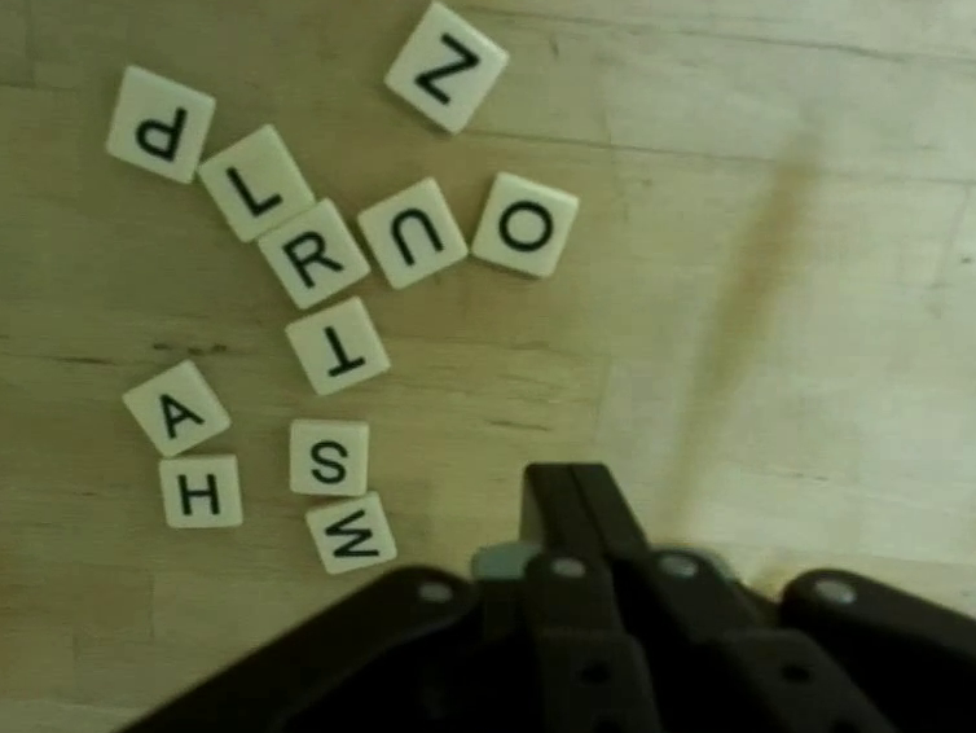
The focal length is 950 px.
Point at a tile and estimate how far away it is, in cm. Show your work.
Position in the image: (449, 64)
Edge pixels: (418, 109), (474, 27)
Size in the image = sqrt((474 - 418)**2 + (109 - 27)**2) = 99 px
Real size ~ 1.9 cm
Depth = focal length * real size / size in the image = 950 * 1.9 / 99 = 18.2 cm
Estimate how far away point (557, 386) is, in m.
0.225
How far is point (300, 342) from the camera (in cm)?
21.7
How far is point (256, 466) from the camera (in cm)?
23.5
